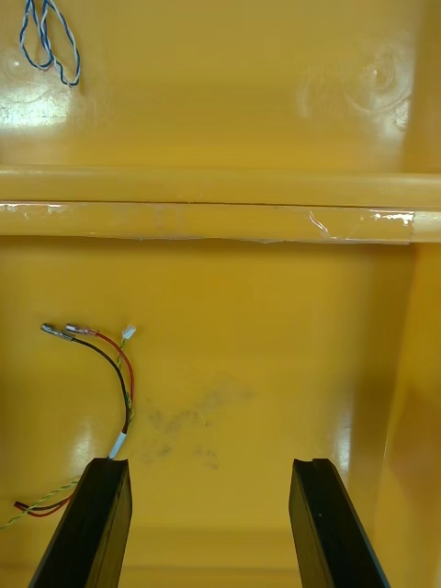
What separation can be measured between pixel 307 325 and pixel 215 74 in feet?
0.535

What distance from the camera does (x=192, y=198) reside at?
0.160 meters

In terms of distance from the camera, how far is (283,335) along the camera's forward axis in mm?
244

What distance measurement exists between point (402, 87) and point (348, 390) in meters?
0.194

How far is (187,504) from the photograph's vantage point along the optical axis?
10.91 inches

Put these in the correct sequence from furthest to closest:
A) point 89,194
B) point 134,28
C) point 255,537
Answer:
point 255,537
point 134,28
point 89,194

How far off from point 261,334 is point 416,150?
0.148 metres

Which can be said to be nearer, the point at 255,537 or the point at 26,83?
the point at 26,83

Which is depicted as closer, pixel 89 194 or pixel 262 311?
pixel 89 194

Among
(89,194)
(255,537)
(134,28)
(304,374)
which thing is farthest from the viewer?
(255,537)

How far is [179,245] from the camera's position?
229mm

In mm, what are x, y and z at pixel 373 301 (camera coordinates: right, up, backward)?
(106, -5, -239)

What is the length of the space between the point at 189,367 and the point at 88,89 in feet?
0.597

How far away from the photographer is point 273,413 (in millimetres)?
258

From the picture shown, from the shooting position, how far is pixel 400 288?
9.32 inches

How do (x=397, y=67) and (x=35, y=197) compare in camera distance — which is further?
(x=397, y=67)

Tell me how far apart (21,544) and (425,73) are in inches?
17.08

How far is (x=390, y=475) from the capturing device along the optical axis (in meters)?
0.261

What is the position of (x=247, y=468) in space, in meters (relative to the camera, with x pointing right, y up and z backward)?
(0.026, -0.130, -0.269)

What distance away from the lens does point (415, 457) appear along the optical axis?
0.230 metres

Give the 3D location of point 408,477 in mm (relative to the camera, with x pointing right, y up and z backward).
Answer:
(130, -122, -238)

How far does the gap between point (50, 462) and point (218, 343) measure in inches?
6.17

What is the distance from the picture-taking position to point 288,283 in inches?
9.27
